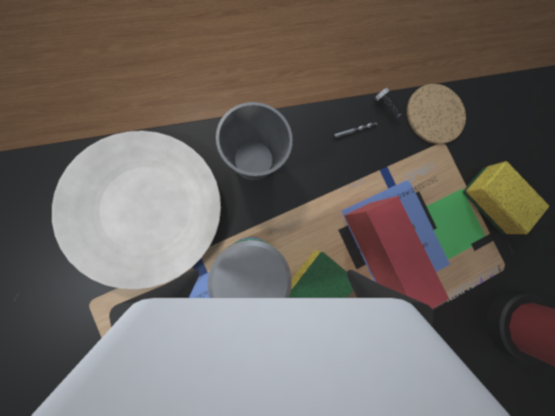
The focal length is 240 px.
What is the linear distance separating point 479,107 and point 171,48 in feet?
4.65

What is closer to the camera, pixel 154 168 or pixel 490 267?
pixel 154 168

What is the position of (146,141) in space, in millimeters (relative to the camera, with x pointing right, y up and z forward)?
(-159, 80, 289)

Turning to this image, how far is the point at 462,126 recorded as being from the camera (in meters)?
0.35

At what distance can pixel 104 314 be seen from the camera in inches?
11.01

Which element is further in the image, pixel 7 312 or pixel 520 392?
pixel 520 392

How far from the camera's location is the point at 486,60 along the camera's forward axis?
1.47 meters

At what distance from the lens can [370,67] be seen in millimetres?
1376

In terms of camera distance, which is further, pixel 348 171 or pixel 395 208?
pixel 348 171

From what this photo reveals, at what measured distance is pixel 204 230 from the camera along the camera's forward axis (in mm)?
287

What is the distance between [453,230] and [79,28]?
1.80m

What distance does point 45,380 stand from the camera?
0.877ft

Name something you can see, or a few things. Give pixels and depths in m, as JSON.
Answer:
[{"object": "cup", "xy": [254, 139], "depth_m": 0.313}, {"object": "can", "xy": [250, 271], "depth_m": 0.185}, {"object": "bolt", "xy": [388, 101], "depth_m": 0.338}, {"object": "plate", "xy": [135, 210], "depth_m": 0.291}, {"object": "coaster", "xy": [436, 113], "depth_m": 0.352}, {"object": "block", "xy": [395, 250], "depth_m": 0.261}]

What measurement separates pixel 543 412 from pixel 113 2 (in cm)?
204.5

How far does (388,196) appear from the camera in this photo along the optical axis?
33.5 cm

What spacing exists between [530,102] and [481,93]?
8.6cm

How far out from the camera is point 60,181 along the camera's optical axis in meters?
0.27

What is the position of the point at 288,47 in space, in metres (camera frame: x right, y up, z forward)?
(0.061, 0.898, 1.330)
